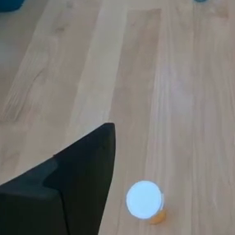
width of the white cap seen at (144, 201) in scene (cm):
2.6
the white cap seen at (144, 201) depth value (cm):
18.9
